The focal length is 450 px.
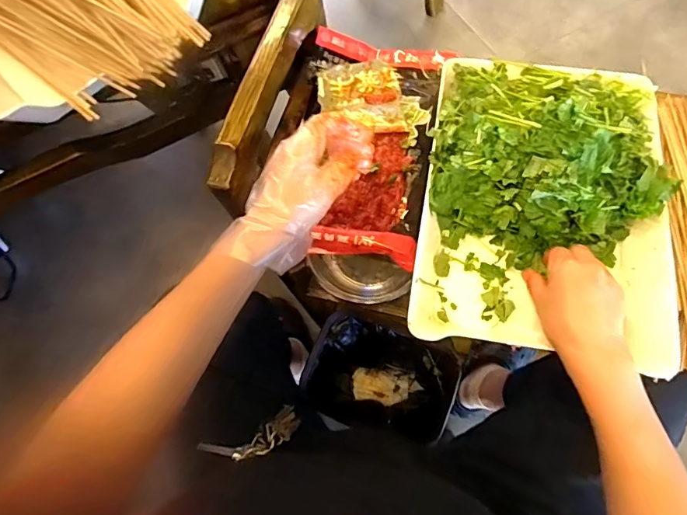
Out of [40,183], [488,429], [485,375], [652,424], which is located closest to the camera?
[652,424]

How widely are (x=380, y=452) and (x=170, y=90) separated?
1.744 feet

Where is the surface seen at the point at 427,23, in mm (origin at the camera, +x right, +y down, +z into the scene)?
(277, -759, 1402)

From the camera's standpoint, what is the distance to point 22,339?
138.0 cm

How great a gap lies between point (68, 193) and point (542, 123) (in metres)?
1.634

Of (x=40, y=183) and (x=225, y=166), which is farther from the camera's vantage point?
(x=40, y=183)

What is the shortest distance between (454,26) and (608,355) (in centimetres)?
131.1

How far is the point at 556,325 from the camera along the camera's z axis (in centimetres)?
38.1

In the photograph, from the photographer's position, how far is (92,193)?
1652 millimetres

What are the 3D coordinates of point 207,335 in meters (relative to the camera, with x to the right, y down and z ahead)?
(-0.105, 0.060, 0.372)

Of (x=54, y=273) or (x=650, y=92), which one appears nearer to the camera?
(x=650, y=92)

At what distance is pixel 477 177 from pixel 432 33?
115.1 centimetres

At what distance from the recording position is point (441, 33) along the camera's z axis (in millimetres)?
1386

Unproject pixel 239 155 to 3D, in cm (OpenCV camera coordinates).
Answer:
(-9.9, -10.0, 44.7)

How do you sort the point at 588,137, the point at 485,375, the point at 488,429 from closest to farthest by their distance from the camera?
the point at 588,137
the point at 488,429
the point at 485,375

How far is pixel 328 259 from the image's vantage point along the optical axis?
78.0cm

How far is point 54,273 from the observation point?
135.5cm

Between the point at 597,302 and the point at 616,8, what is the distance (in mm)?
1373

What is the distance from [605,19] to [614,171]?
1213mm

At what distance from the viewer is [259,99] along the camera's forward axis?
465 mm

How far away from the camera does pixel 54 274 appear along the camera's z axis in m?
1.356

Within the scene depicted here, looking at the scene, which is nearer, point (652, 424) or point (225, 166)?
point (652, 424)

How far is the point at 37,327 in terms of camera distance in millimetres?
1371
